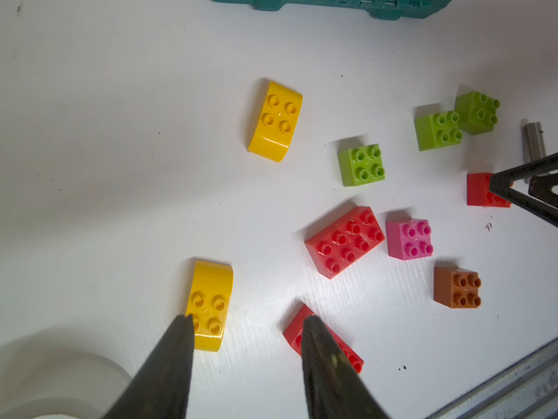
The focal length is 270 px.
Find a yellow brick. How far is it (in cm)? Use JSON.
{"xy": [282, 103], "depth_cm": 22.8}
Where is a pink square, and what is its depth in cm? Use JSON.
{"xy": [408, 235], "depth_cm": 24.2}
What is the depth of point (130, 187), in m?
0.216
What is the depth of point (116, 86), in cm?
21.9
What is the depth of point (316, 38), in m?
0.258
